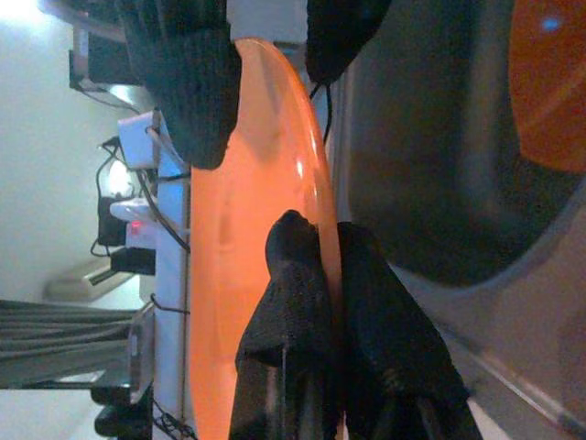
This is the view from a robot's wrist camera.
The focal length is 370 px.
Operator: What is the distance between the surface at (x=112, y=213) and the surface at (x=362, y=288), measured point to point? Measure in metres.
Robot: It's about 0.509 m.
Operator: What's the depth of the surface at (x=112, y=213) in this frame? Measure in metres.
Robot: Estimated at 0.504 m.
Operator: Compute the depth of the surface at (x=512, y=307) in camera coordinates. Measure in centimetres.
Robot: The depth is 13.1 cm.
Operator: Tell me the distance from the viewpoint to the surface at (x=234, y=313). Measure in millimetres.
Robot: About 216 mm from the camera.
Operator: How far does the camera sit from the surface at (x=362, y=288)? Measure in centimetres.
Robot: It's about 6.9 cm away.
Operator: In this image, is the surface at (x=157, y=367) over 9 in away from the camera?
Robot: yes
